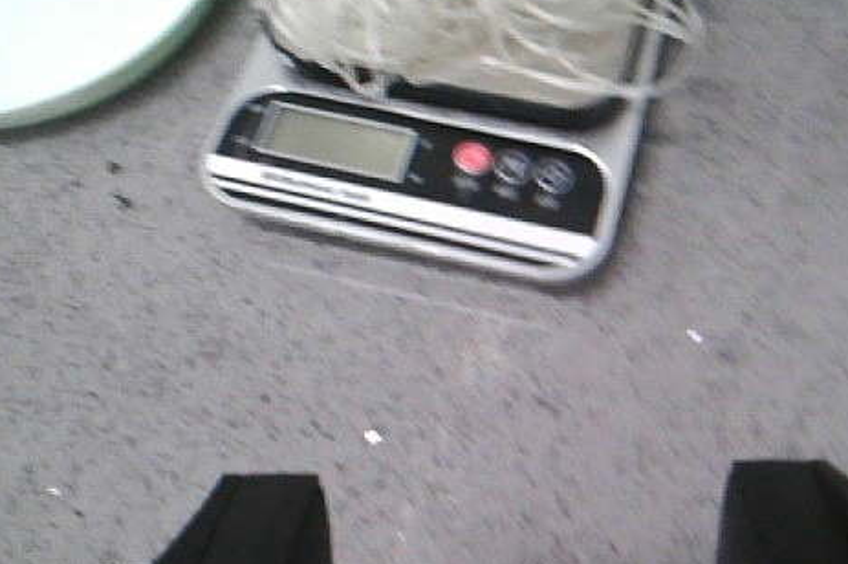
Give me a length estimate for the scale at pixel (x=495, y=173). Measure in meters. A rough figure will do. 0.15 meters
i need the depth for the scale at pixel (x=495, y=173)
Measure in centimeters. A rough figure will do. 31 centimeters
